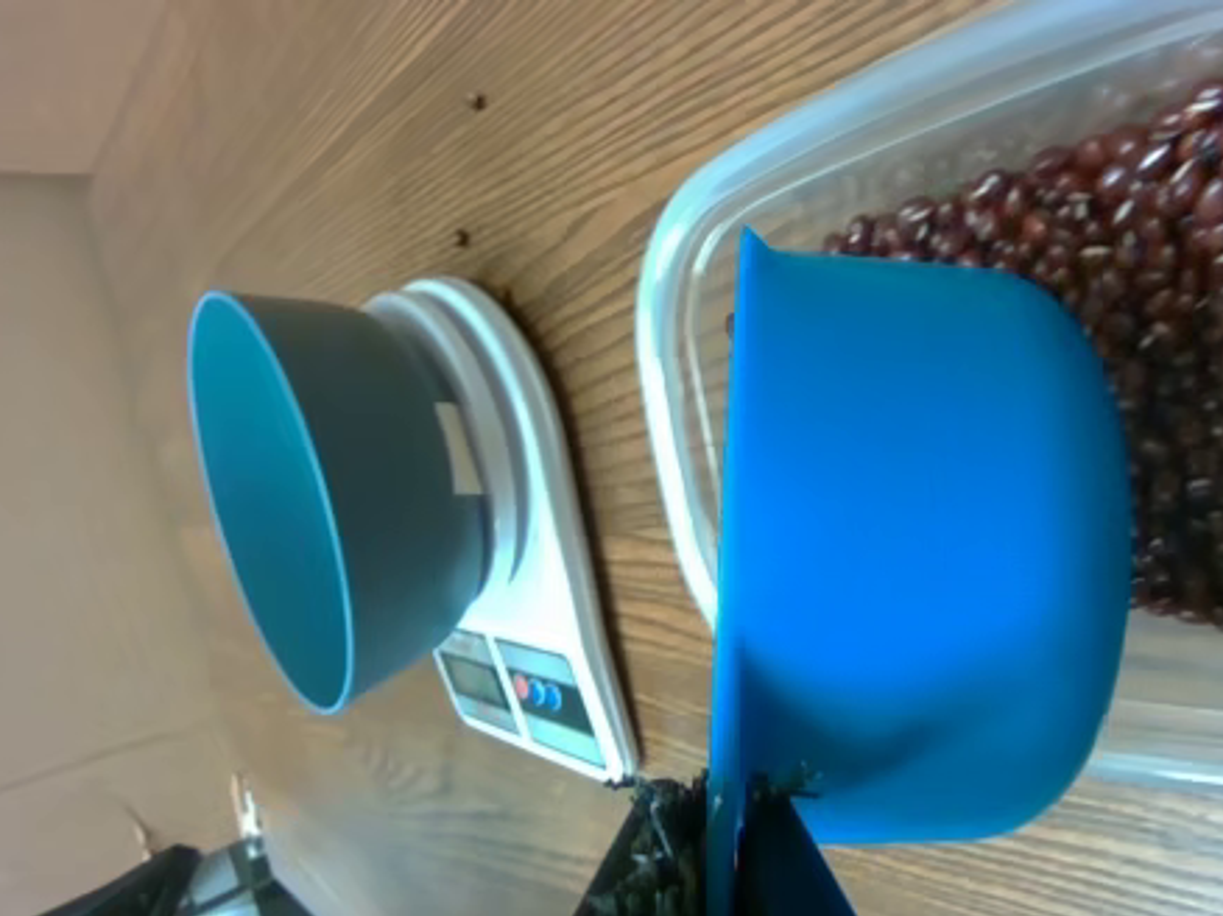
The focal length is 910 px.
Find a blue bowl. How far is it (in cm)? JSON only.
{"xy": [350, 532], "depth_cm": 29.1}
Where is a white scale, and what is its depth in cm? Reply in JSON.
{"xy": [526, 666], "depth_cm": 39.9}
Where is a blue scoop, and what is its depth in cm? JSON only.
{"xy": [928, 476], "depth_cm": 10.5}
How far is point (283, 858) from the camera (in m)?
1.003
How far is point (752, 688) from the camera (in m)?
0.099
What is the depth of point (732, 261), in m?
0.192
